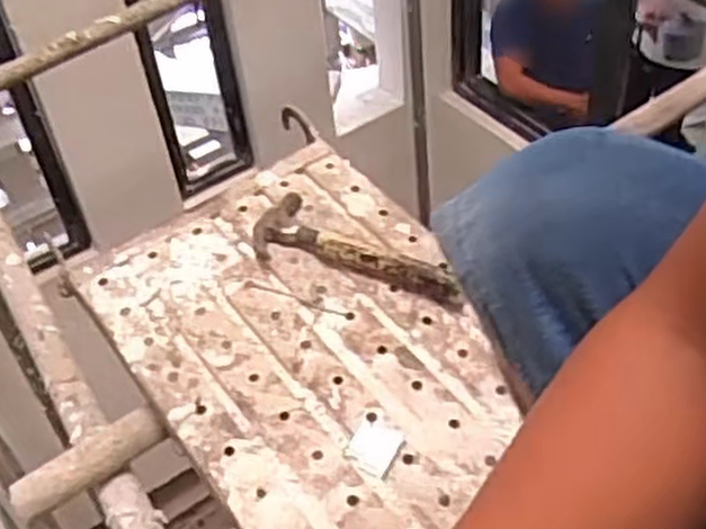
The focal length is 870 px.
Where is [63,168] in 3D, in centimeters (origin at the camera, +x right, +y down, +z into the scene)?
(-82.9, -27.8, 247.3)

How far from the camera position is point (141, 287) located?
1084mm

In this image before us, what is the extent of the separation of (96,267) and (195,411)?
0.262 metres

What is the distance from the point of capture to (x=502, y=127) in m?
2.845

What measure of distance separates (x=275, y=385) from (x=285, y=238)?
0.684ft

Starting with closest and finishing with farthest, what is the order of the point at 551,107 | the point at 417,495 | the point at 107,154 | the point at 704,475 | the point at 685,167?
the point at 704,475
the point at 685,167
the point at 417,495
the point at 107,154
the point at 551,107

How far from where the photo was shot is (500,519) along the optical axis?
1.314 ft

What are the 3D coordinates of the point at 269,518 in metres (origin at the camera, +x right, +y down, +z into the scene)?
(-0.081, 0.245, 0.873)

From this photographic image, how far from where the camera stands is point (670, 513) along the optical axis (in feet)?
1.278

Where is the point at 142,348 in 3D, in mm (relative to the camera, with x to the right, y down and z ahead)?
(-244, 95, 1021)

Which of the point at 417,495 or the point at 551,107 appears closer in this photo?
the point at 417,495

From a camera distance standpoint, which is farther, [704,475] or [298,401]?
[298,401]

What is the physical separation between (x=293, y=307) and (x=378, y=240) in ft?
0.484

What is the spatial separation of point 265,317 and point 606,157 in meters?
0.627

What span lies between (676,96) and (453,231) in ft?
3.119

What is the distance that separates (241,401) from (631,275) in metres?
0.597

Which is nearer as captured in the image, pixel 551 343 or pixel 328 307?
pixel 551 343

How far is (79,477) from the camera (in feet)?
3.245

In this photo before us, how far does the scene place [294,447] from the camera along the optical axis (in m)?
0.924

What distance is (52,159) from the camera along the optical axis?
247.3cm

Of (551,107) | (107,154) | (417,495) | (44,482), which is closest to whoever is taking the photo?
(417,495)

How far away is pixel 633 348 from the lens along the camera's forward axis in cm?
39.4

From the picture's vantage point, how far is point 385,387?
3.155 feet
